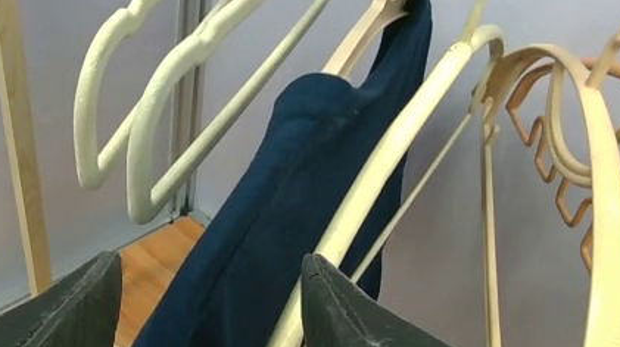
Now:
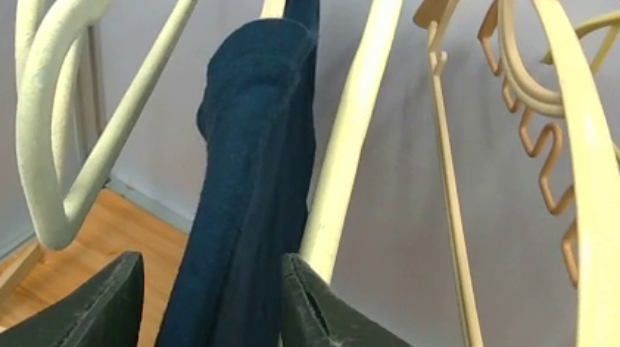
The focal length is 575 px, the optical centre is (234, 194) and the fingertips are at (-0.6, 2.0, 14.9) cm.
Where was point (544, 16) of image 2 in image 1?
[584, 102]
